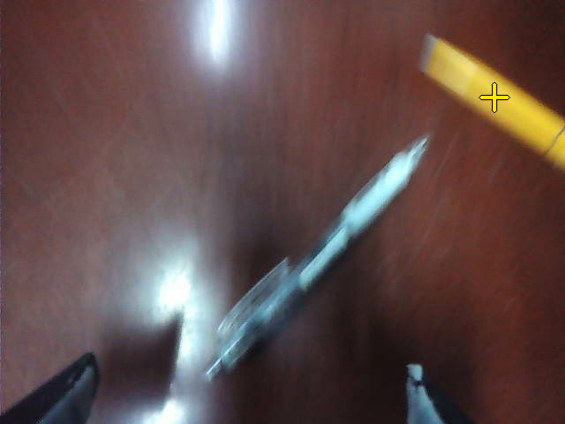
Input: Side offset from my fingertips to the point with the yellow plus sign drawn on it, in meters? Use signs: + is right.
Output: 0.110
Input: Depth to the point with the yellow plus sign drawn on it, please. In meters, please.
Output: 0.202
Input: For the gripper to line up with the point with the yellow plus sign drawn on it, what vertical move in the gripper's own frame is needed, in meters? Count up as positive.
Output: 0.032
